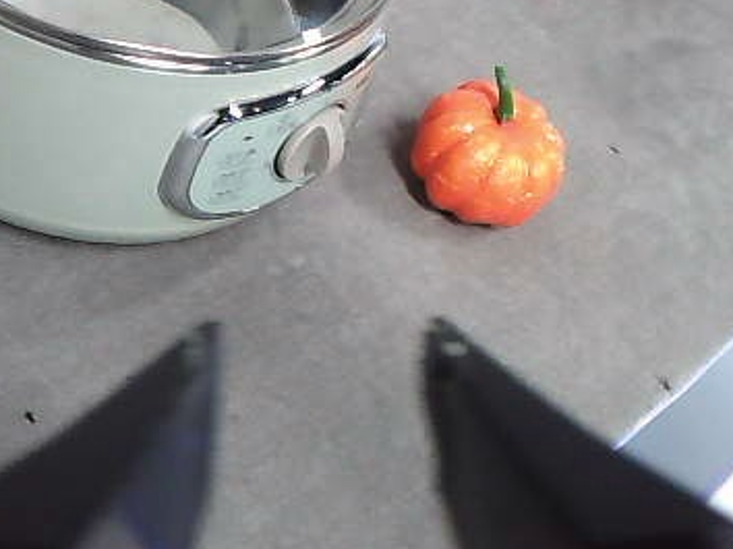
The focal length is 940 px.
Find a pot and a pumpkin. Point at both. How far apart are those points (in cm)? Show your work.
Pot: pixel (21, 129), depth ≈ 35.8 cm
Pumpkin: pixel (489, 154), depth ≈ 48.2 cm
Gap in the image plane ≈ 20.0 cm
Depth gap = 48.2 - 35.8 = 12.4 cm
Total distance = √(gap in the image plane² + depth gap²) = √(20.0² + 12.4²) = 23.5 cm
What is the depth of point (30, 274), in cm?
41.6
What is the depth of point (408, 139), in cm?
54.1
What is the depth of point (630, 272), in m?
0.531
